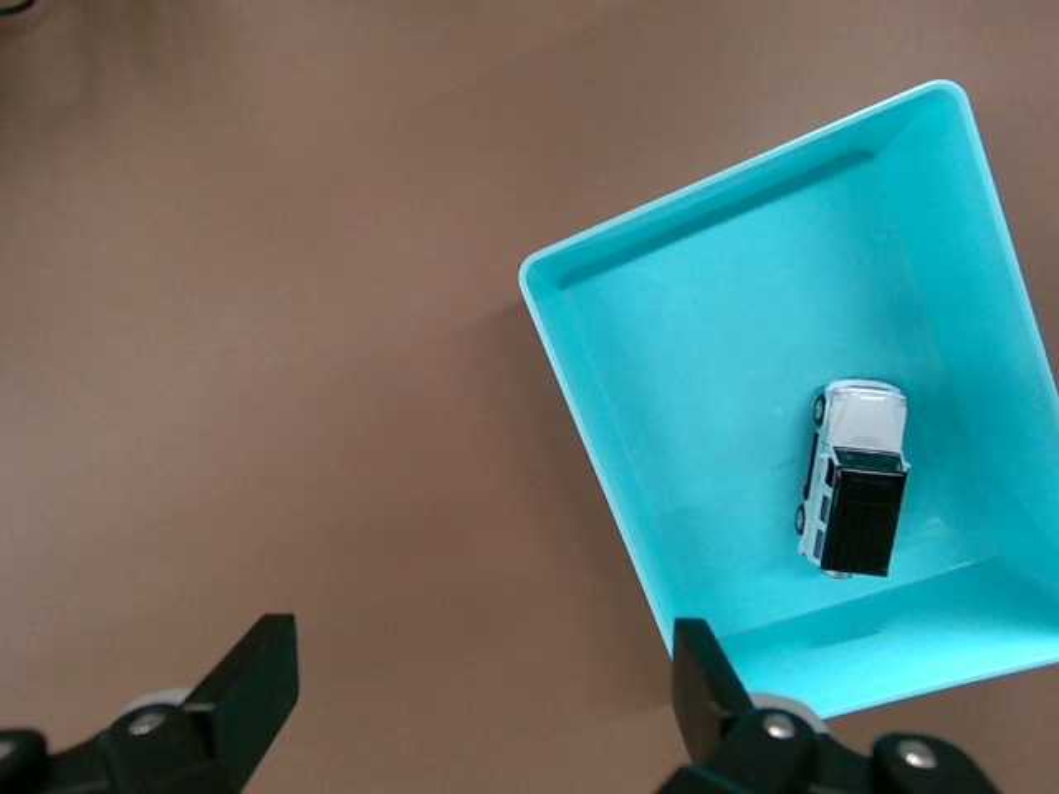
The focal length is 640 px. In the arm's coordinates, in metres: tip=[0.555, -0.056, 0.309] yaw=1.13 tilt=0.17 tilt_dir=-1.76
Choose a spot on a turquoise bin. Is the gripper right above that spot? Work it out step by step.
Turquoise bin: at (844, 255)
Where the gripper would land: (584, 414)
Offset right in the picture ≈ 0.173 m
Offset up in the picture ≈ 0.111 m
Picture right, in the arm's axes = (cos(yaw), sin(yaw)) = (cos(1.13), sin(1.13)) = (0.427, 0.904)
Picture up, in the arm's axes = (-sin(yaw), cos(yaw)) = (-0.904, 0.427)
Move = offset right * picture right + offset up * picture up = 0.173 * (0.427, 0.904) + 0.111 * (-0.904, 0.427) = (-0.026, 0.204) m
Target = tip + move = (0.555, -0.056) + (-0.026, 0.204) = (0.529, 0.148) m
Distance to move = sqrt((-0.026)^2 + 0.204^2) = 0.206 m
Lined up (within 0.02 m)? 0.206 >= 0.02, so no
